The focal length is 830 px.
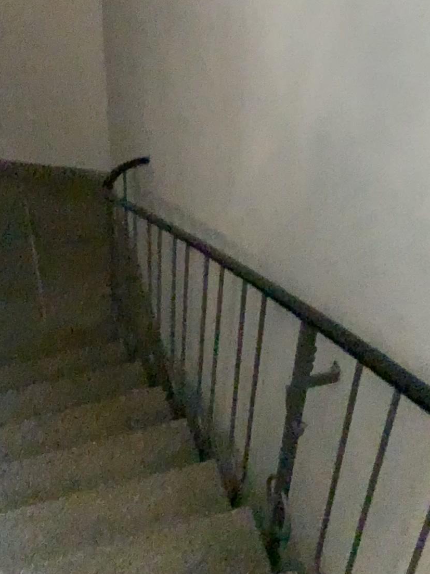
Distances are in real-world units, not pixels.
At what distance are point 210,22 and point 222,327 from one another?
1110 millimetres

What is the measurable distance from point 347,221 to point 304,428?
28.4 inches

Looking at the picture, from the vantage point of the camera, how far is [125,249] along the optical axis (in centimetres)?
407

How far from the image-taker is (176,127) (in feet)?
11.2

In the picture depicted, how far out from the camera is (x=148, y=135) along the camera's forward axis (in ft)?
13.4

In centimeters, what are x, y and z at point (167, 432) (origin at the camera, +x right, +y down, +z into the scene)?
(-18, 56, 330)

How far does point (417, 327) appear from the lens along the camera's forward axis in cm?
159

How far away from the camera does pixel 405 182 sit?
1534 millimetres

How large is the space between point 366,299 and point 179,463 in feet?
4.67

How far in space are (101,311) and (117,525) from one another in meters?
2.14

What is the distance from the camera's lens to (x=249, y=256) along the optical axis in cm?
265

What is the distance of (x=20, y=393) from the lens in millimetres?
3799

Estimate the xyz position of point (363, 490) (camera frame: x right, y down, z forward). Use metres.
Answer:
(0.34, 0.46, 1.92)

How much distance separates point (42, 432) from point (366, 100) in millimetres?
2194

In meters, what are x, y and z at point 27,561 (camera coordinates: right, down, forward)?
(-0.54, 0.78, 2.53)

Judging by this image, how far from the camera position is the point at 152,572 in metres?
2.39

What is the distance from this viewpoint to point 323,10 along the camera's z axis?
5.78 ft
